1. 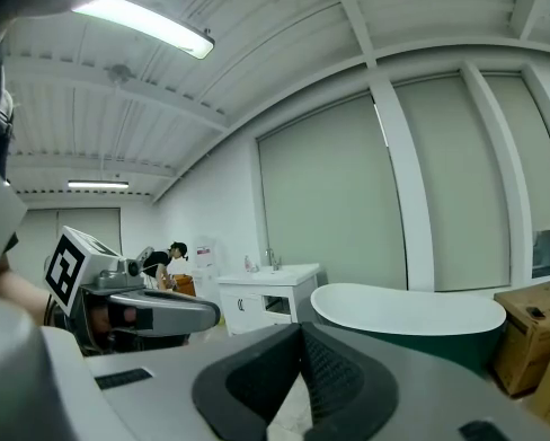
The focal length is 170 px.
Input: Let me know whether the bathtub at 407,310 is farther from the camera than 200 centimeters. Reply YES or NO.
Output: NO
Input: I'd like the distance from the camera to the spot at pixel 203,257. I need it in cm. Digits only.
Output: 242
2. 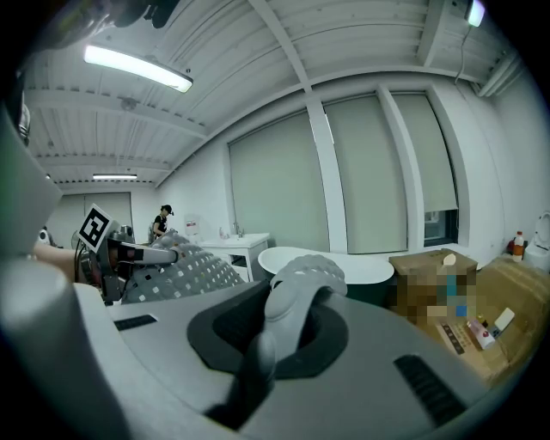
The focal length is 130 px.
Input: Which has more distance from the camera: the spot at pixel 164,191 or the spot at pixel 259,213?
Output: spot at pixel 164,191
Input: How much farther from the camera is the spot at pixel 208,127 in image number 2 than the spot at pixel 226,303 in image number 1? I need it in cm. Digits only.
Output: 28
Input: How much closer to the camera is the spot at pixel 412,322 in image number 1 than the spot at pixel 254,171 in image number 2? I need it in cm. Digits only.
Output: 116
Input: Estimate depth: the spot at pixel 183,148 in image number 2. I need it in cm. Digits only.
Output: 237
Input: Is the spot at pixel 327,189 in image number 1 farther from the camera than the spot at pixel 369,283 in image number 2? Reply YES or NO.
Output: YES
